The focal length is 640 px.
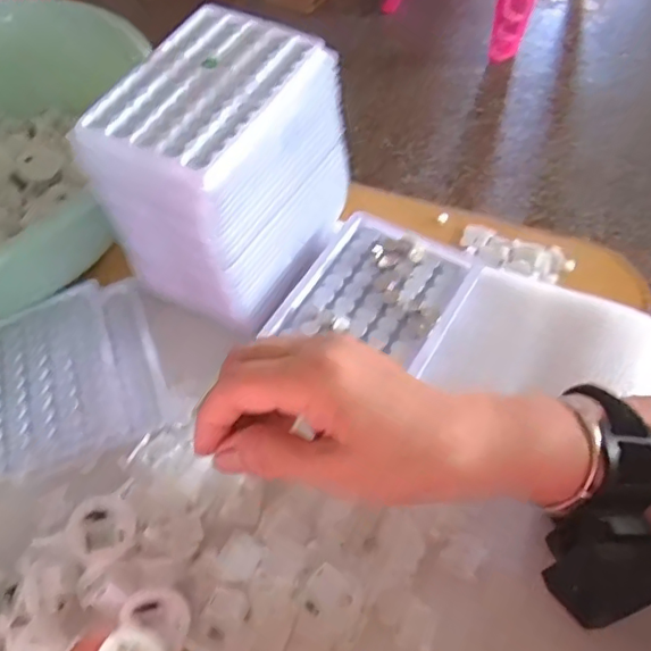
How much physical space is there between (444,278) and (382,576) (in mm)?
184

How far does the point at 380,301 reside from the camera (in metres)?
0.400

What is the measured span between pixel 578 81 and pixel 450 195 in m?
0.588

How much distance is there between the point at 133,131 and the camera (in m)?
0.326

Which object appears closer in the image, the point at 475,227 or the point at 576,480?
the point at 576,480

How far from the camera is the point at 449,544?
331 millimetres

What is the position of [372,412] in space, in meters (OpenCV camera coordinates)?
(0.019, 0.036, 0.260)

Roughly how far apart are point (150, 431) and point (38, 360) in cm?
10.0

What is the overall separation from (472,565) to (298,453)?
127 millimetres

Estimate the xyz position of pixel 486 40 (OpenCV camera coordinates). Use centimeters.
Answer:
(44.2, -78.1, 172.5)

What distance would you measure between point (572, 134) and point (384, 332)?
1.369 m

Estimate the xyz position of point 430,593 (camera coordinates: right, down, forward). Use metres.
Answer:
(0.052, 0.134, 0.317)

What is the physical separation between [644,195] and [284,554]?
1395 mm

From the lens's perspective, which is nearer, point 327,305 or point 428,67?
point 327,305

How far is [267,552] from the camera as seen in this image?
328 millimetres

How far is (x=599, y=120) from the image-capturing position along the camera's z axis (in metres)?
1.662

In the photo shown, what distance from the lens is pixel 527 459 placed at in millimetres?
279

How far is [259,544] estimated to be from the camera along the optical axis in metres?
0.330

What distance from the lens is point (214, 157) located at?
0.313m

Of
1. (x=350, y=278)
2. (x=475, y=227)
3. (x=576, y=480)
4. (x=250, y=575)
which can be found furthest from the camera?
(x=475, y=227)

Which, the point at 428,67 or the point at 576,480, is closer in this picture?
the point at 576,480

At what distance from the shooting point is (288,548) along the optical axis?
0.329 metres

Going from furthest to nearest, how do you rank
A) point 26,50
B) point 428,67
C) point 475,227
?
point 428,67, point 26,50, point 475,227
